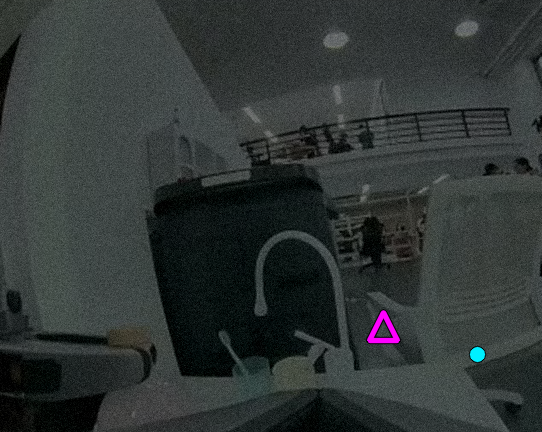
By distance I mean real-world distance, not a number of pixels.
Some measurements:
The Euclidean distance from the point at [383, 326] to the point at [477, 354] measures thirty-five centimetres.
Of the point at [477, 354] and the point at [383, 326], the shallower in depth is the point at [477, 354].
